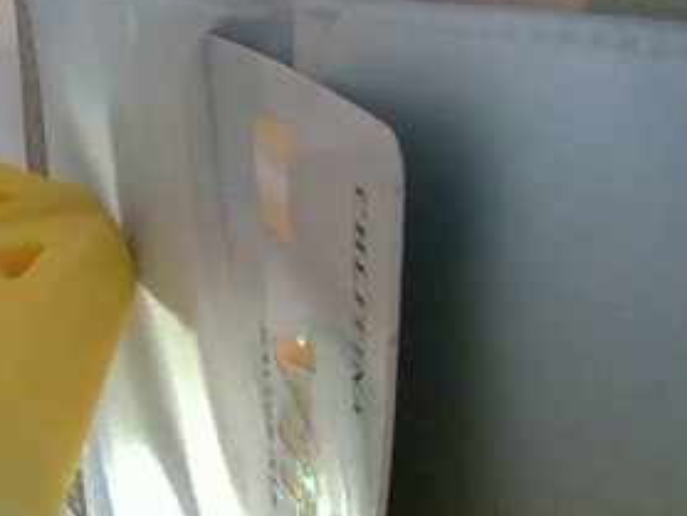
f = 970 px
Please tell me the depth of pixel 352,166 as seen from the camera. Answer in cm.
7.1 centimetres
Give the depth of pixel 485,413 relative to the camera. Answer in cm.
7.8 centimetres
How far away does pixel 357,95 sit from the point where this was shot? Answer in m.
0.080 metres
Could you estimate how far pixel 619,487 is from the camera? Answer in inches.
2.7 inches
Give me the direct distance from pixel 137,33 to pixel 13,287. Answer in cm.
3.0 centimetres
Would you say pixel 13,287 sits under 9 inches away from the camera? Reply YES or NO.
YES
